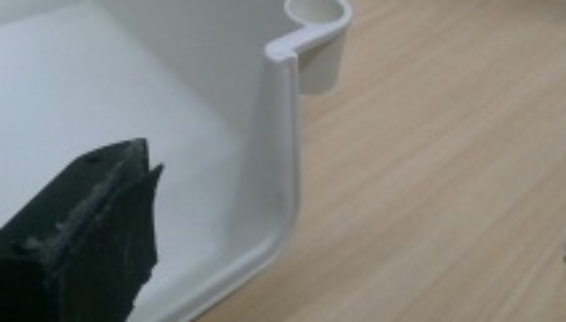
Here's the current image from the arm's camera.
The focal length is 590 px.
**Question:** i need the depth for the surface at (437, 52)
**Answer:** 29.0cm

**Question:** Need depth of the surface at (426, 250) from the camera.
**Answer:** 21.1cm

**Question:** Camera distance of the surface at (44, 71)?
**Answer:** 25.5cm

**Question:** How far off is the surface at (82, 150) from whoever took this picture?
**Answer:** 22.8cm

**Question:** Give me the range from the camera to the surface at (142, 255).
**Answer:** 9.2cm

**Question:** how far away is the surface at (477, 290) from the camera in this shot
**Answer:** 20.1cm

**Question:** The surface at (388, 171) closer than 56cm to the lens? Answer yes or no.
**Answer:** yes

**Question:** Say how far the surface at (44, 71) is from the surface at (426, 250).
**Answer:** 17.5cm

